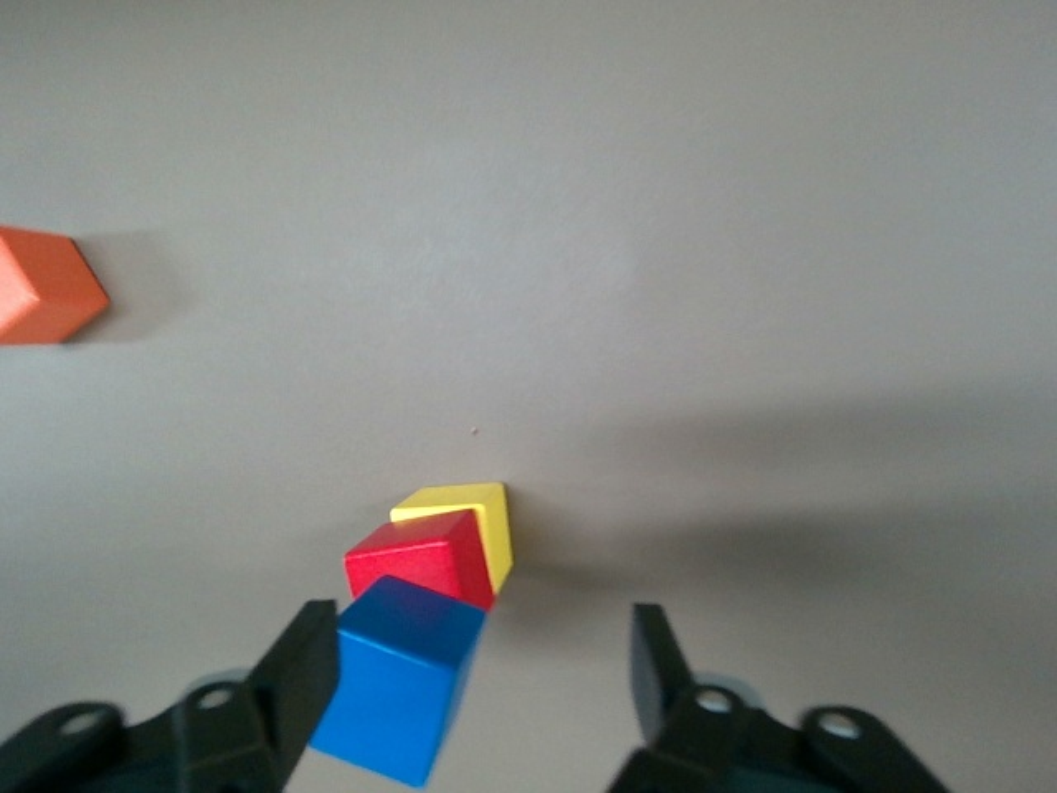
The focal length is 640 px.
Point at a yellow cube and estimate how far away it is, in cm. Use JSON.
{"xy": [486, 496], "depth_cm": 33.0}
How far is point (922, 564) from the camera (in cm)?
32.7
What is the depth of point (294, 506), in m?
0.380
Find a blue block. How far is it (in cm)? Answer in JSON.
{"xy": [405, 636], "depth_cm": 20.9}
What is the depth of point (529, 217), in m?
0.340
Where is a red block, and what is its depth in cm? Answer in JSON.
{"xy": [435, 552], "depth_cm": 25.8}
